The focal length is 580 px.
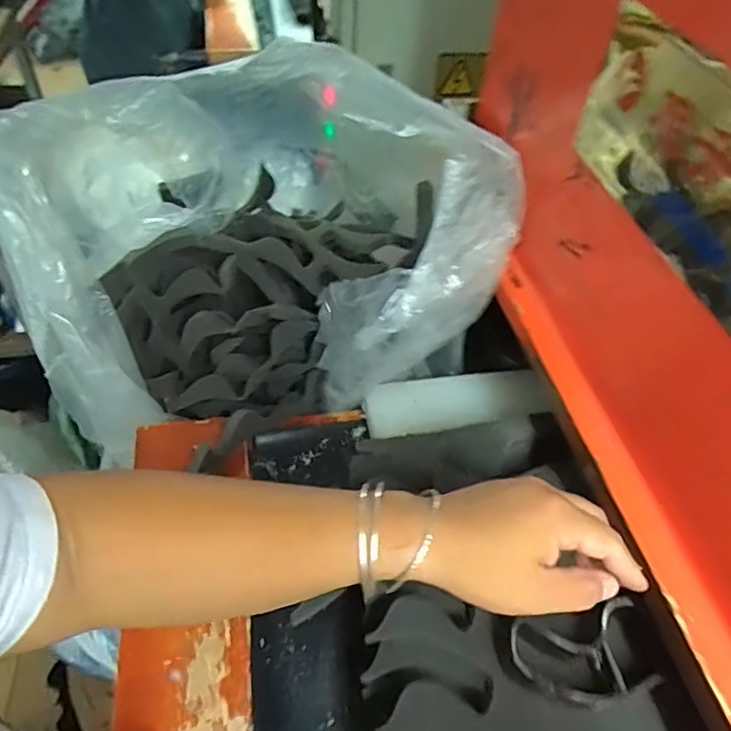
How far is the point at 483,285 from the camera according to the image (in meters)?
0.56

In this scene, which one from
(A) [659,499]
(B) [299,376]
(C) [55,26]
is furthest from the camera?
(C) [55,26]

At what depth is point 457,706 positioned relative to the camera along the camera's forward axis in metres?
0.39

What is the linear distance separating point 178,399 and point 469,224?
13.37 inches

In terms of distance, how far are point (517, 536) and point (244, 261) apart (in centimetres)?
42.6

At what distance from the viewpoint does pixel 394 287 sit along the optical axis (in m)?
0.52

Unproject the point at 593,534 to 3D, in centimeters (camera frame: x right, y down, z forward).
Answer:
(12.6, 9.4, 31.9)

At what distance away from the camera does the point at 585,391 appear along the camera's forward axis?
427 mm

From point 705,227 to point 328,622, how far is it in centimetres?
55.0

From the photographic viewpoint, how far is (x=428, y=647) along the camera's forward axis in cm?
40.6

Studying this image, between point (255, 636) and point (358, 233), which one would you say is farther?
point (358, 233)

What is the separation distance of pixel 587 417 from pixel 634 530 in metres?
0.08

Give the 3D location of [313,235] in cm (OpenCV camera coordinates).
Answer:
(-5.9, -14.9, 67.2)

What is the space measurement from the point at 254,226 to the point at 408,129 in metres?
0.20

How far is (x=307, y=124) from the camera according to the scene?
684 millimetres

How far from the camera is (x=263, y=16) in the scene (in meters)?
1.57

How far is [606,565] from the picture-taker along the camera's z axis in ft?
1.08

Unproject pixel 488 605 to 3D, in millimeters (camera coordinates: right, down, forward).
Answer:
(68, 133, 317)

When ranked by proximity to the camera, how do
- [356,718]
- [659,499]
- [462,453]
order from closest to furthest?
[659,499]
[356,718]
[462,453]

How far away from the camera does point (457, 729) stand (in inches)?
14.72

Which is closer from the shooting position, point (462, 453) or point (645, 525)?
point (645, 525)

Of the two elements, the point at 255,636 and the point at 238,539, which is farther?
the point at 255,636

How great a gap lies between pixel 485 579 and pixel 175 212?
0.45 meters
